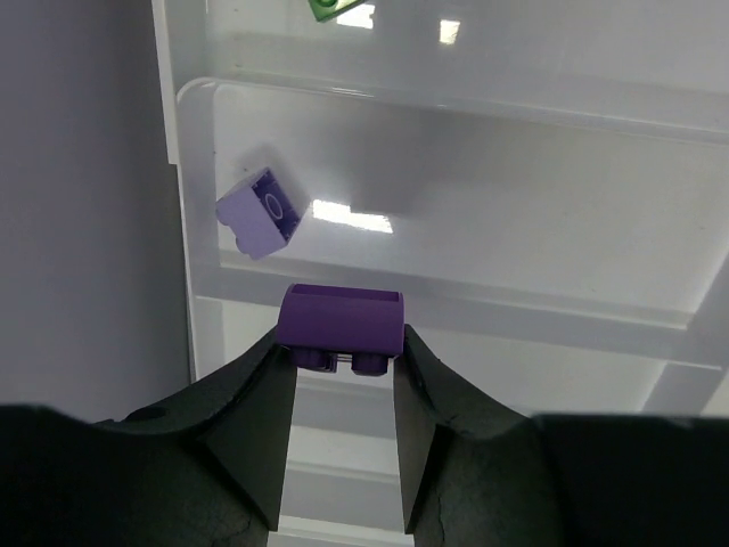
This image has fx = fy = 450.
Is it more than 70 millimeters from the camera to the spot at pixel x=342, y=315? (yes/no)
Yes.

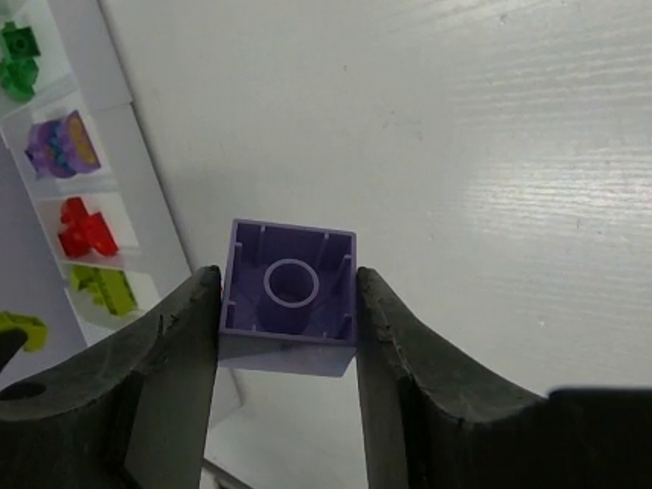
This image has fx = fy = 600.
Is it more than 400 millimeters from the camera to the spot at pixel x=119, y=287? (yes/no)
Yes.

